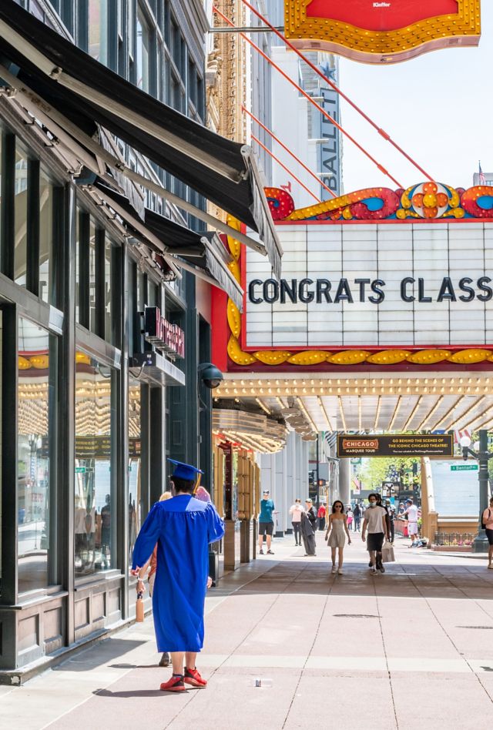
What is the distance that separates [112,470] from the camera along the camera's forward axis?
13562 mm

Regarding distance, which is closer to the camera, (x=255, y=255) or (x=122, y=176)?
(x=122, y=176)

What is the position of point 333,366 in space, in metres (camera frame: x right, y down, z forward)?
(1.71, 0.02, 22.47)

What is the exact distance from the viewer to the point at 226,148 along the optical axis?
7.82m

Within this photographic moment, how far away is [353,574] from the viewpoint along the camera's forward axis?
79.4 ft

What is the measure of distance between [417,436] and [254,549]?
1153 centimetres

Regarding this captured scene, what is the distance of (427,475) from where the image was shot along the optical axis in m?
44.5

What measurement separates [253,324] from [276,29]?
5.64 m

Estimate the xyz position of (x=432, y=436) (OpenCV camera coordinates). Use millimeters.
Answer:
(6342, 2429, 39250)

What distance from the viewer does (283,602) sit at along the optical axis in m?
17.0

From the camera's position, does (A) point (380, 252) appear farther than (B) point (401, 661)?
Yes

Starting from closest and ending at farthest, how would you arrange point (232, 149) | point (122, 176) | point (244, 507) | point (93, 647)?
point (232, 149)
point (122, 176)
point (93, 647)
point (244, 507)

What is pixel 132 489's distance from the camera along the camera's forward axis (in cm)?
1508

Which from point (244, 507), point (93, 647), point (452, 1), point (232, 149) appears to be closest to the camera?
point (232, 149)

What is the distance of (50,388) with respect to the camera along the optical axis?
1084cm

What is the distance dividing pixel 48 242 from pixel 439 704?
216 inches

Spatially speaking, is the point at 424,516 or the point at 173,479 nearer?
the point at 173,479

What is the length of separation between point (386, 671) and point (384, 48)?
48.9 feet

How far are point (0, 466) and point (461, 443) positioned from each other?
1376 inches

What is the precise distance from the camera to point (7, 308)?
948 centimetres

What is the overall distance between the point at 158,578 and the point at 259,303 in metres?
13.8

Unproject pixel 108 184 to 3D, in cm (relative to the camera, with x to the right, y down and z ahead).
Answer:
(-139, -181, 1155)

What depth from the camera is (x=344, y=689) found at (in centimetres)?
920
